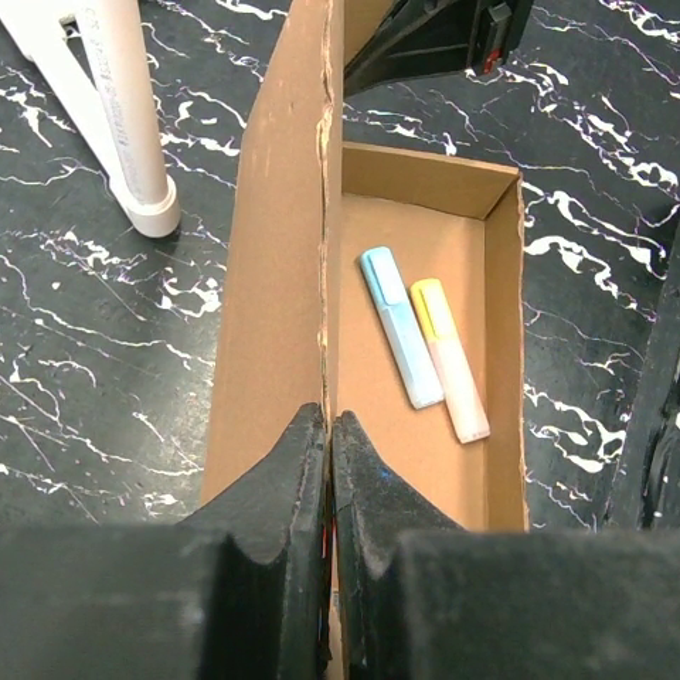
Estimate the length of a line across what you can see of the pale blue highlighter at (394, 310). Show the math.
Actual span ≈ 11.4 cm
Opposite edges: (372, 248), (429, 403)
Span in pixels = √((429 − 372)² + (403 − 248)²) = 165 px
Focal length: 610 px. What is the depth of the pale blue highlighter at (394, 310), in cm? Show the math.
Distance = focal length × actual span ÷ span in pixels = 610 × 11.4 ÷ 165 = 42.1 cm
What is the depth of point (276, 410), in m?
0.17
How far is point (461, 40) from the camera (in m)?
0.34
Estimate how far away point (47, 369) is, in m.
0.40
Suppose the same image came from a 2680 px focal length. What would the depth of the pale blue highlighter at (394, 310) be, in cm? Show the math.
Distance = focal length × actual span ÷ span in pixels = 2680 × 11.4 ÷ 165 = 185.2 cm
